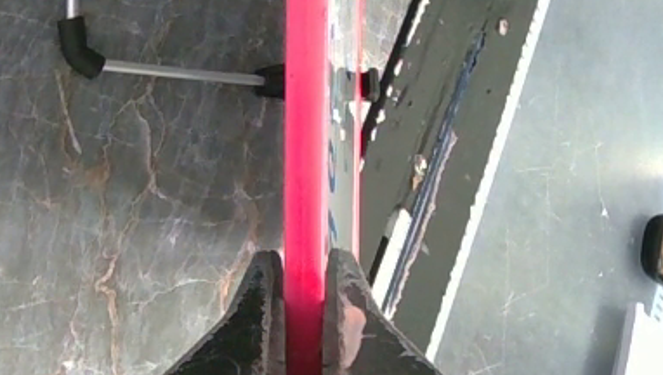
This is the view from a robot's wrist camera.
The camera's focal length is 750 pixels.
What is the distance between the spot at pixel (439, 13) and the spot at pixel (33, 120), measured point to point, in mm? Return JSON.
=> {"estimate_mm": 278}
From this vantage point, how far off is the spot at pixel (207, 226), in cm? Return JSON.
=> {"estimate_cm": 35.3}
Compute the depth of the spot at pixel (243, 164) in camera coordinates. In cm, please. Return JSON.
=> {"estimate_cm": 36.7}
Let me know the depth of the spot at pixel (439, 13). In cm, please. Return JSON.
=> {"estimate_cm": 47.8}
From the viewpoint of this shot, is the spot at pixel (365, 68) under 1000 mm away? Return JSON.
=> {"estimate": true}
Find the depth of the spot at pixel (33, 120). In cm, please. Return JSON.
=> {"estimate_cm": 28.9}
